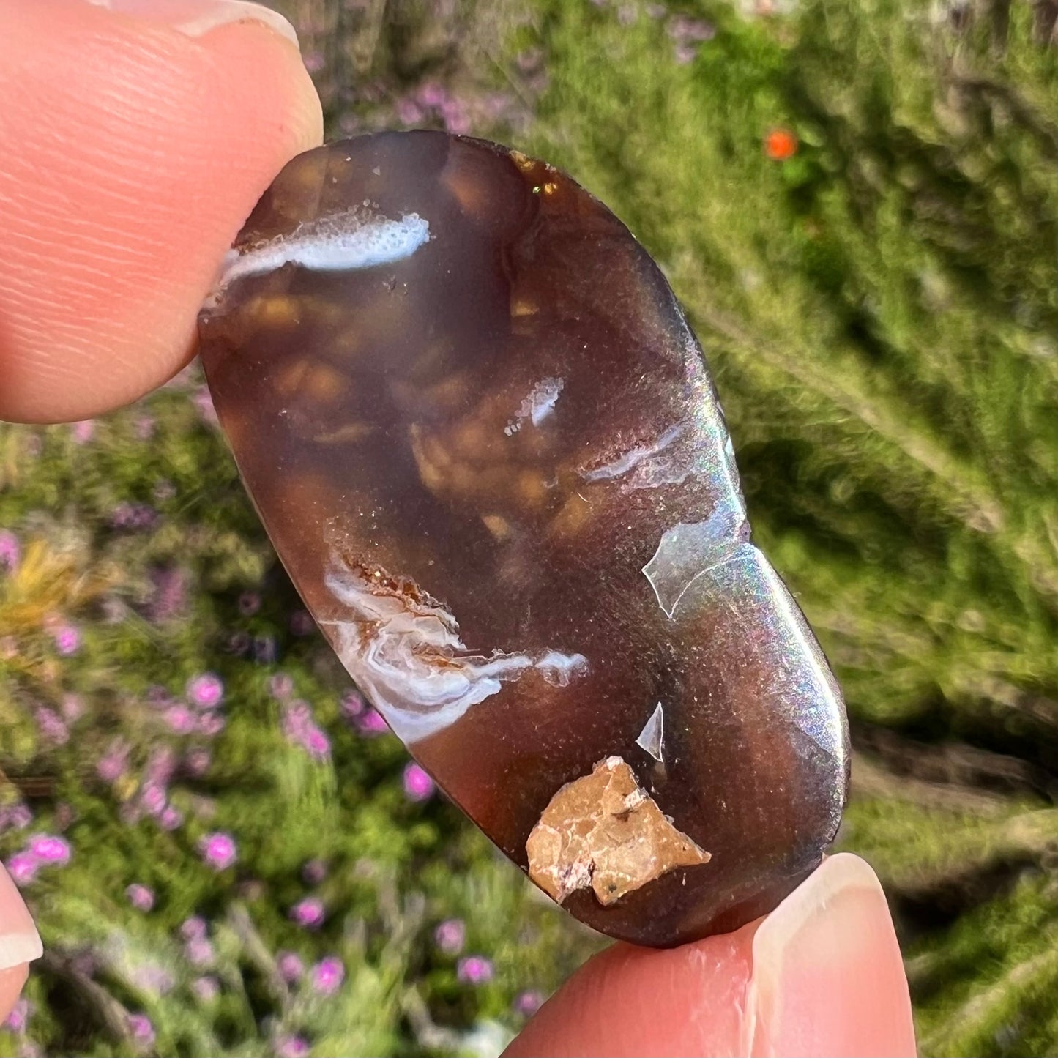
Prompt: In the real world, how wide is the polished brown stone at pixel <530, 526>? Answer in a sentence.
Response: That'd be about 1.8 cm.

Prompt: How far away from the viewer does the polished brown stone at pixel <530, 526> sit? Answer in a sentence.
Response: I'd estimate 6.3 cm.

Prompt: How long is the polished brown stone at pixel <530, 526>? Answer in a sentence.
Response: I'd guess 3.5 cm.

